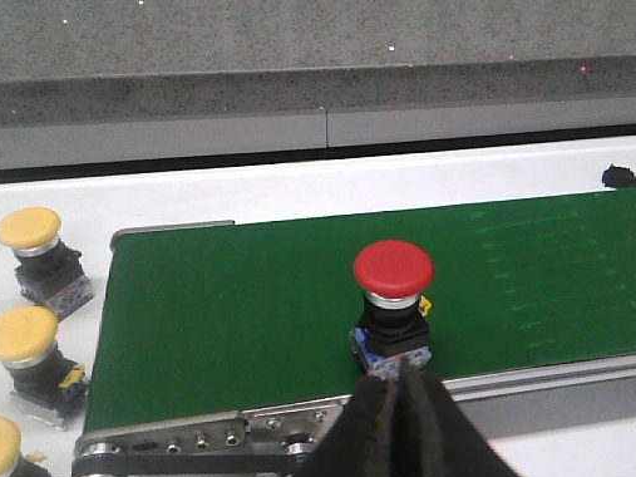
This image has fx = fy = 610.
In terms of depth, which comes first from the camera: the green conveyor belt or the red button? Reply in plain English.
The red button is closer to the camera.
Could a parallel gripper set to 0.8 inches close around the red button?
No
